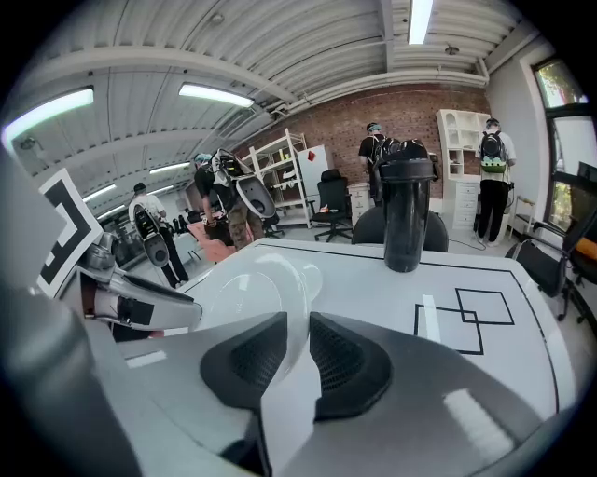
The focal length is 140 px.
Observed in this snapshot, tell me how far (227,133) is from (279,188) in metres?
1.83

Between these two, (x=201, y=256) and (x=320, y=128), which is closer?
(x=320, y=128)

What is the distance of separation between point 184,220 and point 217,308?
6.51m

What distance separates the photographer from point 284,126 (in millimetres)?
2599

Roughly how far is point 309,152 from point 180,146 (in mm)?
3324

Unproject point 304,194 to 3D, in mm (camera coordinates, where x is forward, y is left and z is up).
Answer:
(2632, -108, 923)

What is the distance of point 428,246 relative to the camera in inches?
17.71

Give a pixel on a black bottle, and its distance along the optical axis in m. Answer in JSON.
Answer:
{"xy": [408, 214], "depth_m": 0.172}

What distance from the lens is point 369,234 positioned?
624 millimetres

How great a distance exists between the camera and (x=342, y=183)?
6.595ft

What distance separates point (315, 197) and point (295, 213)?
106.9 cm

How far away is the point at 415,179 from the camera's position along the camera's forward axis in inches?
5.60

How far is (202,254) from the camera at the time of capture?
2908mm

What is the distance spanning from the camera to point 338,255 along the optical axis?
1.069ft

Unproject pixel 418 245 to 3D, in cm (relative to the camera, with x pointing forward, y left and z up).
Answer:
(18.5, -19.1, -0.6)

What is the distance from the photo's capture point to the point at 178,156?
2.98m

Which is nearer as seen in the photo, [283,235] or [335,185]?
[335,185]

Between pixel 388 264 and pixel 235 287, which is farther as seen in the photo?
pixel 388 264

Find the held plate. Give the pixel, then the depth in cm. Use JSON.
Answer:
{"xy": [247, 289], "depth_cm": 13.7}
